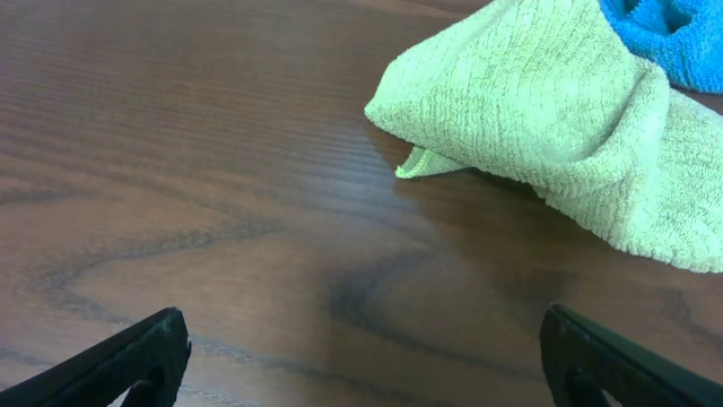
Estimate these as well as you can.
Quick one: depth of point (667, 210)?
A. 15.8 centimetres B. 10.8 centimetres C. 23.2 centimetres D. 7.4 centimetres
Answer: A
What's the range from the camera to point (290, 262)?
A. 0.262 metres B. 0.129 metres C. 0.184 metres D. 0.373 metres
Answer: C
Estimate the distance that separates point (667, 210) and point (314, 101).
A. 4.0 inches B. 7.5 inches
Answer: B
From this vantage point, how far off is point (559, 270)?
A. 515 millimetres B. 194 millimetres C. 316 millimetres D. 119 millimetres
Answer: B
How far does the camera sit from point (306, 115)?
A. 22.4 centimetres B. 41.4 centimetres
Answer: A
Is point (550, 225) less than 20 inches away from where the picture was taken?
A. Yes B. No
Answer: A
